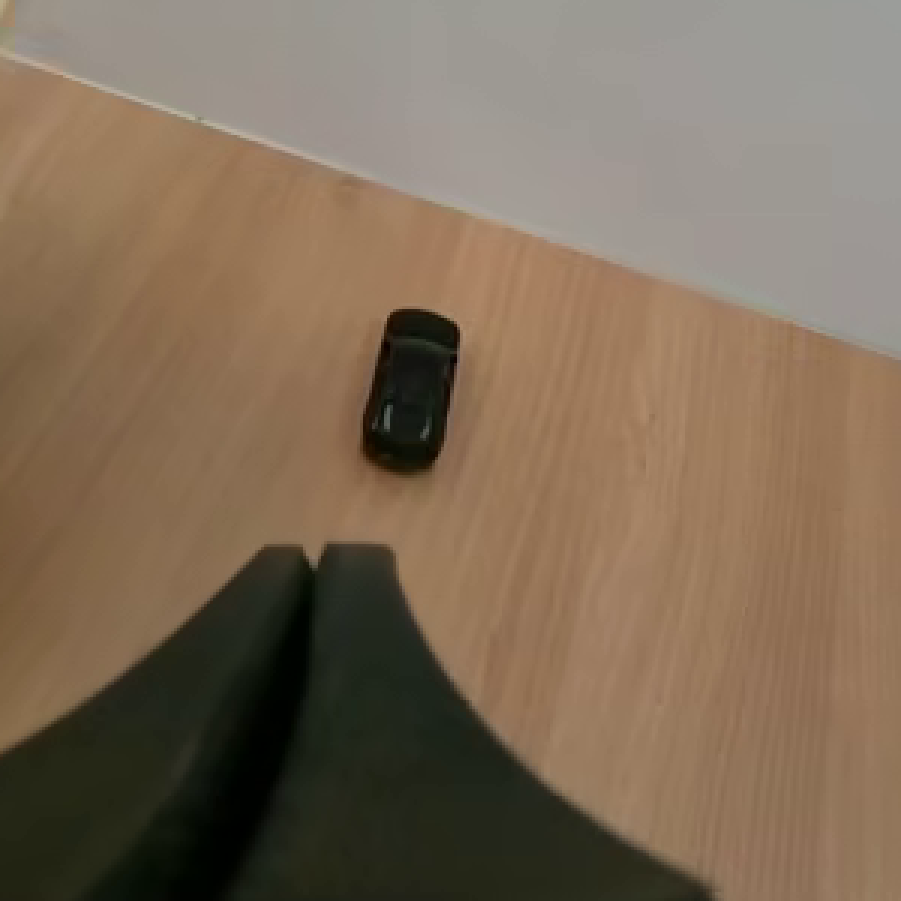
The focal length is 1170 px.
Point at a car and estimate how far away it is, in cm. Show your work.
Position in the image: (409, 391)
Endpoints: (375, 382), (451, 400)
Size in pixels = √((451 - 375)² + (400 - 382)²) = 78 px
Real size ≈ 2.6 cm
Depth = focal length × real size / size in pixels = 1170 × 2.6 / 78 = 39.0 cm
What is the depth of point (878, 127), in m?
0.412
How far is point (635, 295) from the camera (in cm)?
47.2
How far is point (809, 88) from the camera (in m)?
0.409
